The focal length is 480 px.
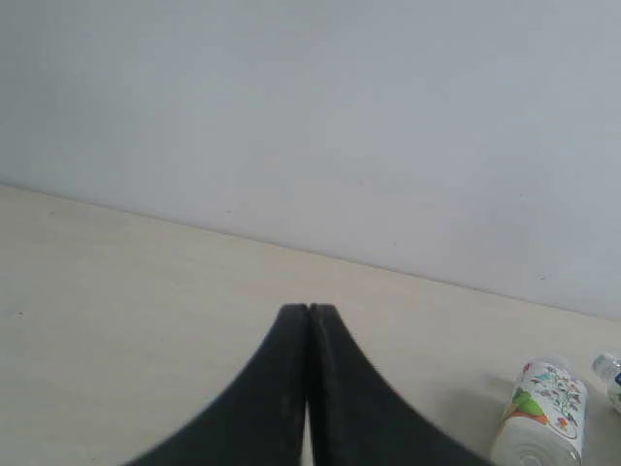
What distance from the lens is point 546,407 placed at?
0.409 meters

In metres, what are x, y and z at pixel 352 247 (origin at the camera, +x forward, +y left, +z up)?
(0.704, -0.065, -0.053)

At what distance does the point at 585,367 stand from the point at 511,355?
0.102 meters

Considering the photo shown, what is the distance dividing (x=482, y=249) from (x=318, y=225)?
0.811 ft

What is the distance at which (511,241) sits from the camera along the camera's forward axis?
706 millimetres

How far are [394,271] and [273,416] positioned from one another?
2.200ft

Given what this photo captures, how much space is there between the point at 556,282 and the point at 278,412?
77.5 centimetres

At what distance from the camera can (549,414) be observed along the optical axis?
40.1 centimetres

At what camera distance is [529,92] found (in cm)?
61.3

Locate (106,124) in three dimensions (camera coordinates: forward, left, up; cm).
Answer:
(61.8, 26.0, 11.1)

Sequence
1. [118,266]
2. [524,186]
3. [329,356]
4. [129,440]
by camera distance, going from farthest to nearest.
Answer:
[524,186] → [118,266] → [129,440] → [329,356]

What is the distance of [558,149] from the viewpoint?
25.44 inches

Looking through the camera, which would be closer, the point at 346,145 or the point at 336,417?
the point at 336,417

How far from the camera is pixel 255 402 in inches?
2.90

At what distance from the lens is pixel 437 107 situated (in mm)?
617

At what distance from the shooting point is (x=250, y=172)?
2.133 feet

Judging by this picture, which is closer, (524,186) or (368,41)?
(368,41)

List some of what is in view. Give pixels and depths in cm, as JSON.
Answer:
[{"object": "bare table", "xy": [117, 292], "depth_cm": 49.3}]
